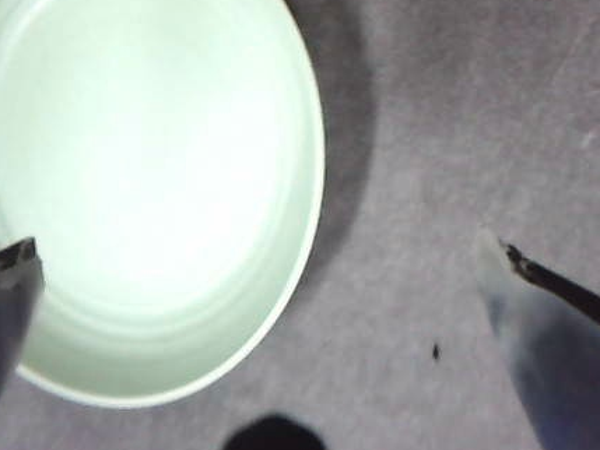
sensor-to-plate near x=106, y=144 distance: 27 cm
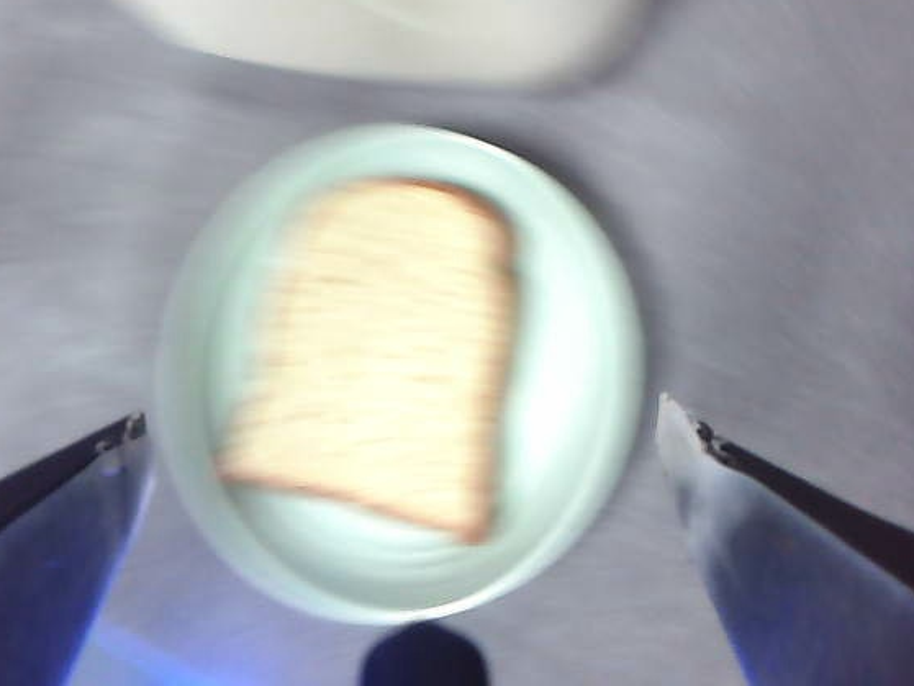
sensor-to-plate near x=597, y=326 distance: 28 cm
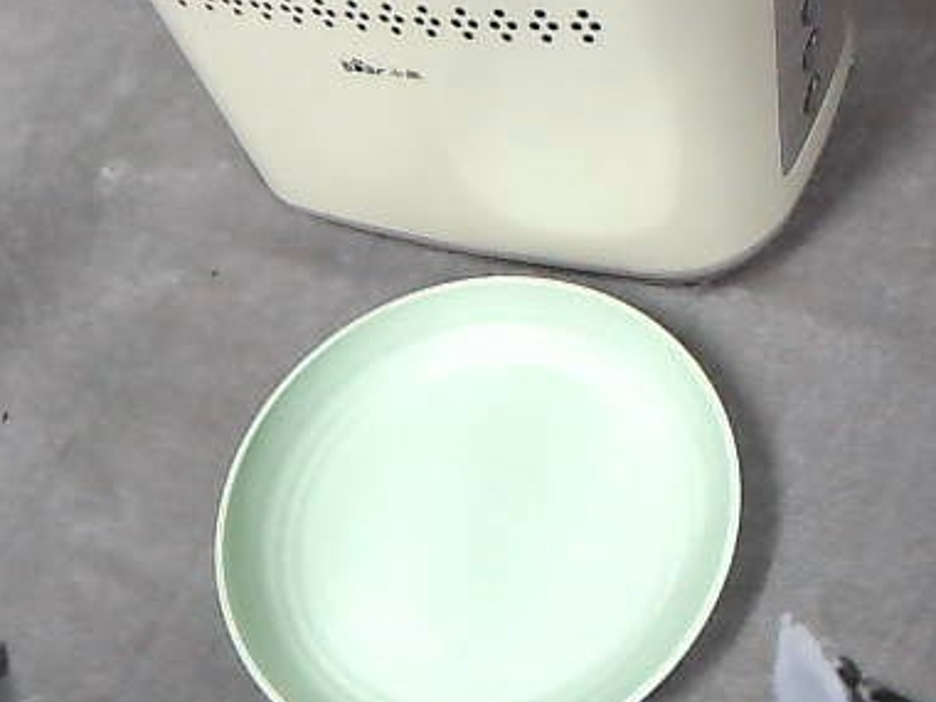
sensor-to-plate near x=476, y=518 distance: 42 cm
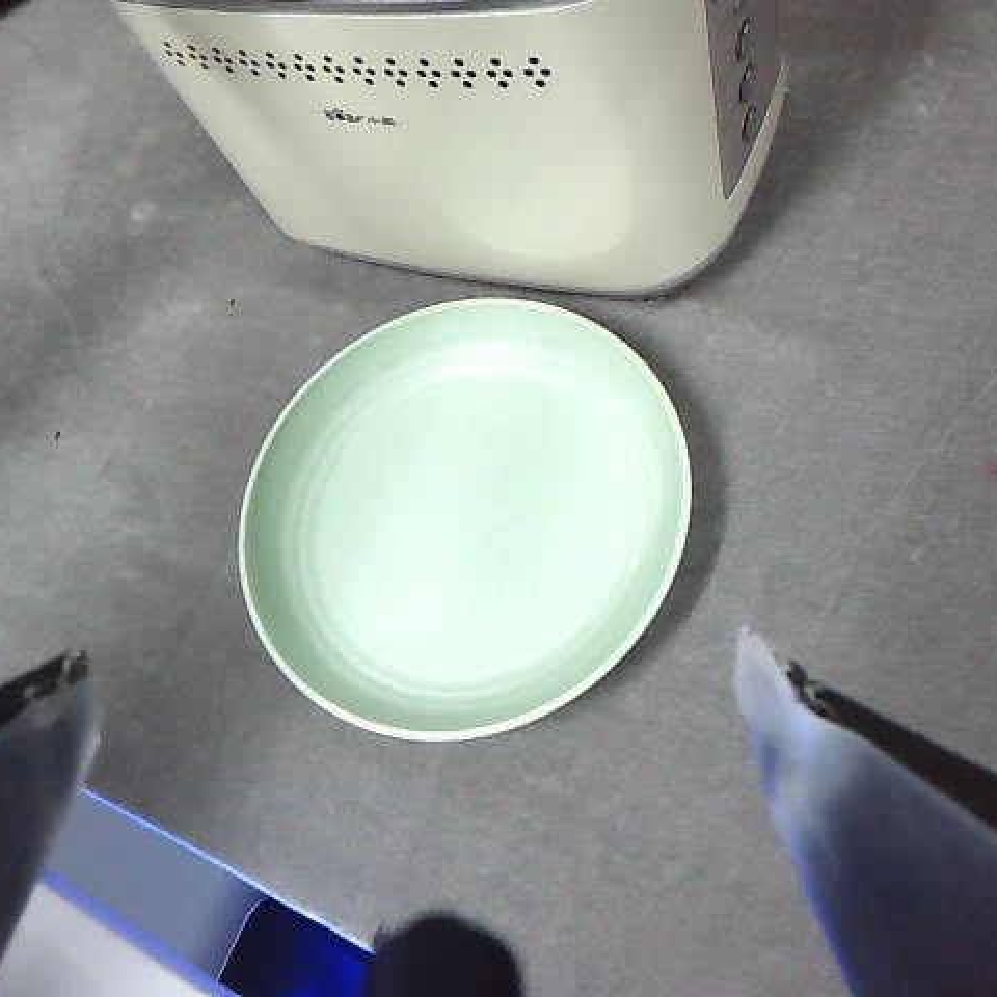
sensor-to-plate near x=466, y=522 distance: 41 cm
